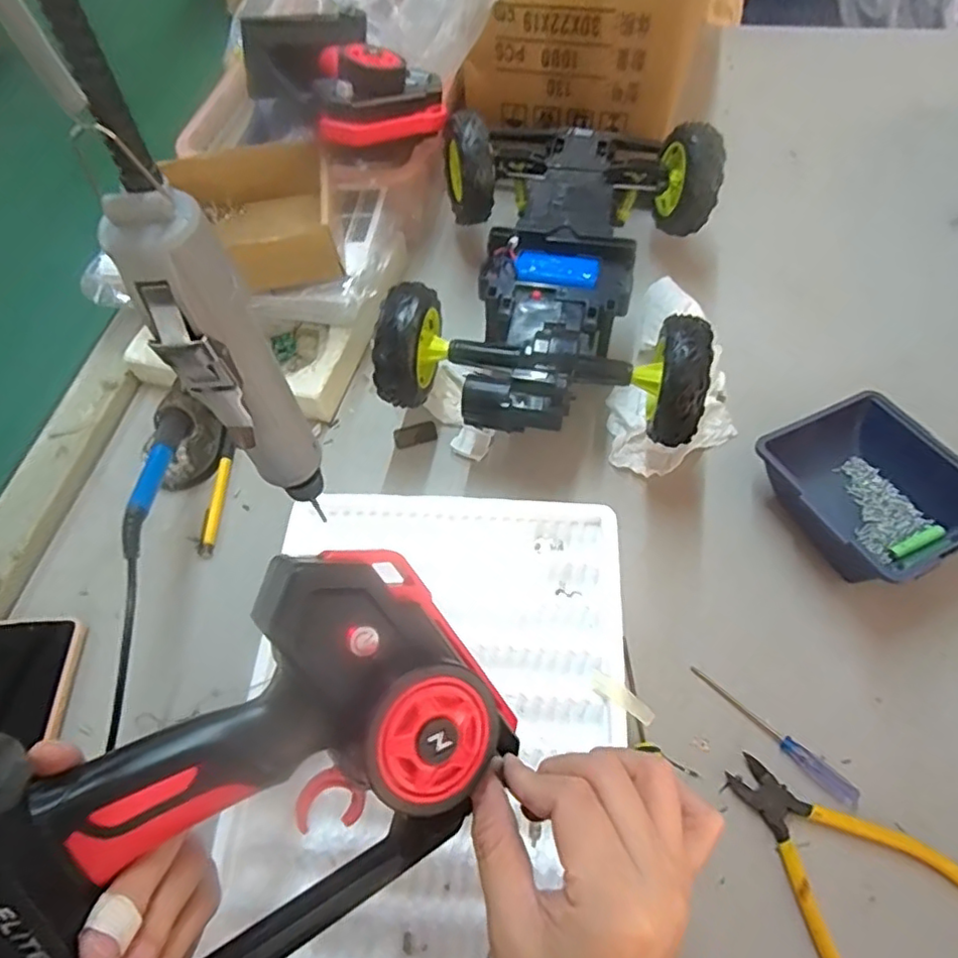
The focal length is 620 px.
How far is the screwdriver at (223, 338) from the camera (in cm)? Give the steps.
Edge pixels: (100, 126), (293, 498)
Physical size across the line of sight ≈ 18.2 cm
Size in pixels = sqrt((293 - 100)^2 + (498 - 126)^2) = 419 px
Distance from the camera = focal length * physical size / size in pixels = 620 * 18.2 / 419 = 26.9 cm
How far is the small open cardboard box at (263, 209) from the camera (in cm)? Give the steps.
Edge pixels: (168, 183), (322, 156)
Physical size across the line of sight ≈ 14.0 cm
Size in pixels = sqrt((322 - 168)^2 + (183 - 156)^2) = 156 px
Distance from the camera = focal length * physical size / size in pixels = 620 * 14.0 / 156 = 55.6 cm
